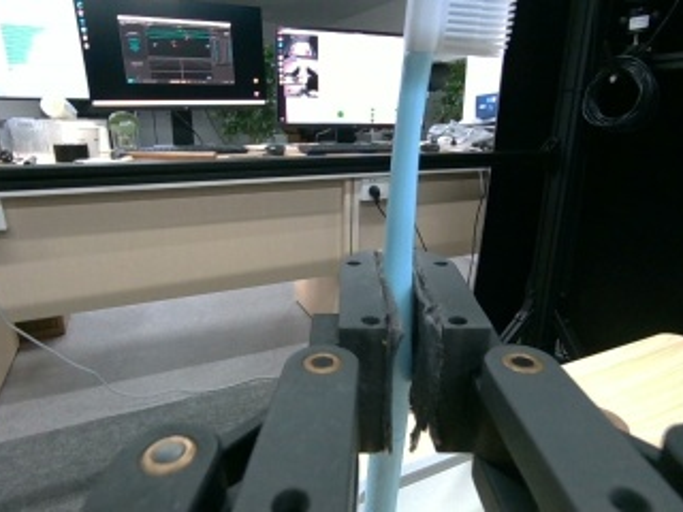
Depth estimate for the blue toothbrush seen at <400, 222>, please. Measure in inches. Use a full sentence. The camera sees the blue toothbrush seen at <400, 222> at a depth of 3.7 in.
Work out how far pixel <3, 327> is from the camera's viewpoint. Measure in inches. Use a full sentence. Measured from the camera, pixel <3, 327> is 64.0 in away.
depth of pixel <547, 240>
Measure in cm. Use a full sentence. The z-distance from the camera to pixel <547, 240> is 135.7 cm.
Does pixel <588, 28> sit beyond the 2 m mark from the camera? No.
